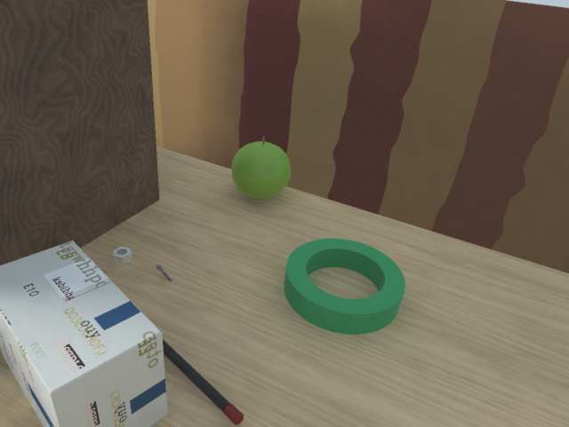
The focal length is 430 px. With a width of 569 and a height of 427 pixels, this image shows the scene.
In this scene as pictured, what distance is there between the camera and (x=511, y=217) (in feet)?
2.659

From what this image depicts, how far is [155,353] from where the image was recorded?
262 millimetres

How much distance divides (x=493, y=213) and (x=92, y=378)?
0.777m

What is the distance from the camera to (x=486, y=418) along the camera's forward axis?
0.320 meters

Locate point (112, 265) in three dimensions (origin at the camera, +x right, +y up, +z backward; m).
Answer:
(-0.170, -0.051, -0.430)

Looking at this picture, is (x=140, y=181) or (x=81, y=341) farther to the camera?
(x=140, y=181)

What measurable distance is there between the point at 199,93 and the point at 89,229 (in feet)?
2.049

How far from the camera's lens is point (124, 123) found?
0.454 meters

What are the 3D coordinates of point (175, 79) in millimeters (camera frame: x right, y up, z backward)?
(-255, 313, -1017)

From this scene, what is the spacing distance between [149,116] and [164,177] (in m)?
0.130

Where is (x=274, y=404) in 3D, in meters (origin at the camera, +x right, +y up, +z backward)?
(-0.007, -0.138, -0.314)

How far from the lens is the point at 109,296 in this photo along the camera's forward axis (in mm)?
279

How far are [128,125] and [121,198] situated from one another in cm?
8.1

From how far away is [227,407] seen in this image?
0.299m

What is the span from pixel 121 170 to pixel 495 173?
645 mm

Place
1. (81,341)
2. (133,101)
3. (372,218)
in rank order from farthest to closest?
(372,218) → (133,101) → (81,341)

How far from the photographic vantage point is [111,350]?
0.796ft

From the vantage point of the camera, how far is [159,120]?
1092 millimetres

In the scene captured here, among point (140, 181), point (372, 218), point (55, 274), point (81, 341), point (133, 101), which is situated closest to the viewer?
point (81, 341)

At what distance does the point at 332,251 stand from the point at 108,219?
24.4cm

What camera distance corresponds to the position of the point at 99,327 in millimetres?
256

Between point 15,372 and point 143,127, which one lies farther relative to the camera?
point 143,127
